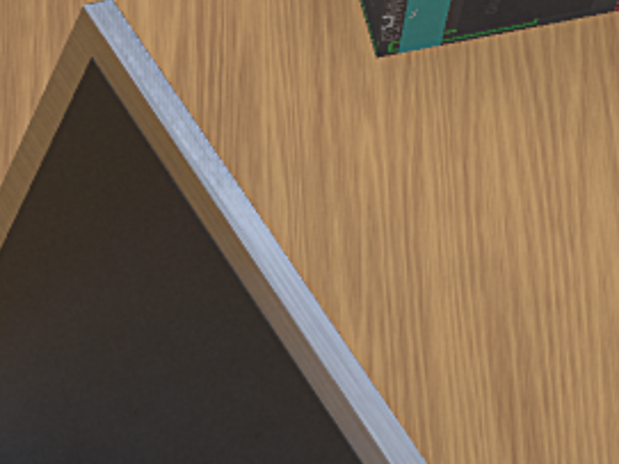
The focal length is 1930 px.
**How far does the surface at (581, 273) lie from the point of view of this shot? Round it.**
62cm

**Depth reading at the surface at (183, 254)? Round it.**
43cm

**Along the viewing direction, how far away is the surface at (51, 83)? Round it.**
46cm

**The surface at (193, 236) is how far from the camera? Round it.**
43cm

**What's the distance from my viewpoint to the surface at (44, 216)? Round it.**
48cm

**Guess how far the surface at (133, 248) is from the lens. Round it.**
45cm

